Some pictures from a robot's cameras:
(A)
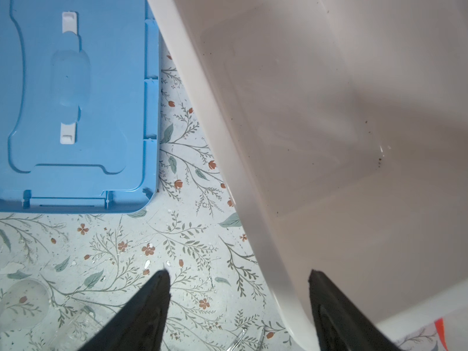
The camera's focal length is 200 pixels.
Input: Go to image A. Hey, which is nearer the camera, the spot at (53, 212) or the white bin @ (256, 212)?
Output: The white bin @ (256, 212).
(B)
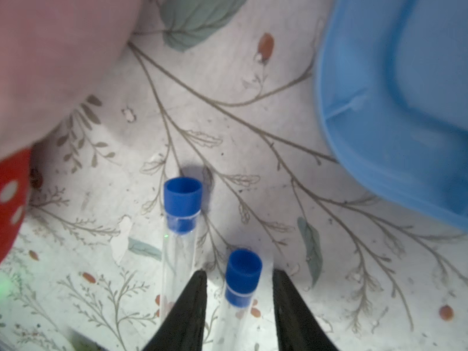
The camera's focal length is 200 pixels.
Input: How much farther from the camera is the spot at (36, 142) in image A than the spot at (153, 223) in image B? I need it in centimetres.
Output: 17.0 cm.
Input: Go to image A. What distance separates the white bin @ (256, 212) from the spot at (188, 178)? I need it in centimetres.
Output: Roughly 18.6 cm.
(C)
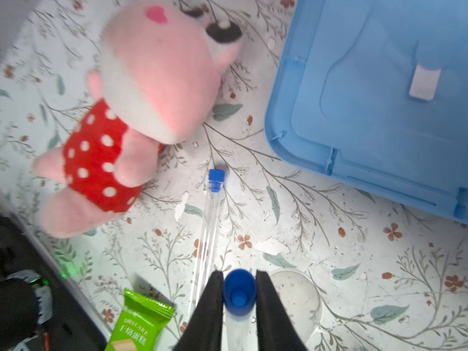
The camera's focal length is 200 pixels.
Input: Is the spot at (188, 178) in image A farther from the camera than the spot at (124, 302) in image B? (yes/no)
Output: Yes.
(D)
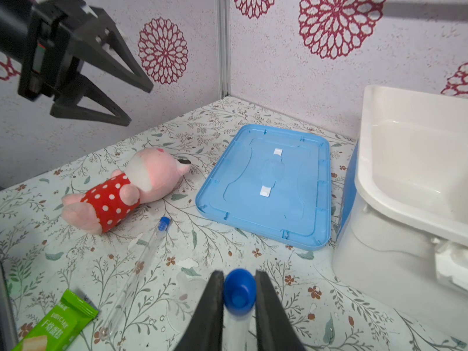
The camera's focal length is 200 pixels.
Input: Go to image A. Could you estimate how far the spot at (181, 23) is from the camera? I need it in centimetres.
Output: Roughly 10.3 cm.
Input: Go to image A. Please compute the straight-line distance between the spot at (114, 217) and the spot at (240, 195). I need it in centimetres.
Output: Roughly 24.6 cm.
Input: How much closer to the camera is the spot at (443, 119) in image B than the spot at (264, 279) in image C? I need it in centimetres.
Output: 2.4 cm.
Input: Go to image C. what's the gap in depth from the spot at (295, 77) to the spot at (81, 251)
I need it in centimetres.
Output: Roughly 4.9 cm.
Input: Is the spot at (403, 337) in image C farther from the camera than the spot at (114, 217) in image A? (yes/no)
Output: No.
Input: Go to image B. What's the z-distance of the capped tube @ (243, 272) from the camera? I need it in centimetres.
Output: Roughly 8.6 cm.
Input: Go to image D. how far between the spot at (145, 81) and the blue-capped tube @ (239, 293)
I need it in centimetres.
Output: Roughly 23.7 cm.
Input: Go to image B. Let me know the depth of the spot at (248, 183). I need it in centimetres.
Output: Roughly 8.5 cm.
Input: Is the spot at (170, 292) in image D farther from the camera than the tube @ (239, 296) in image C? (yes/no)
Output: Yes.
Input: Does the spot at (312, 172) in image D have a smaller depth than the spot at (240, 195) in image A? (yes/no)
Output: No.
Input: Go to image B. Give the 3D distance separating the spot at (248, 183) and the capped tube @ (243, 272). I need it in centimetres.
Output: Roughly 3.7 cm.
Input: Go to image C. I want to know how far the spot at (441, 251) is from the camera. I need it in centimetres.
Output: Roughly 16.1 cm.
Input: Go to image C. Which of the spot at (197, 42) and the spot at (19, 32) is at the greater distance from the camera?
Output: The spot at (19, 32).
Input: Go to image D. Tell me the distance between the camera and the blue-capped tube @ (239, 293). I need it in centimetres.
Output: Roughly 8.6 cm.
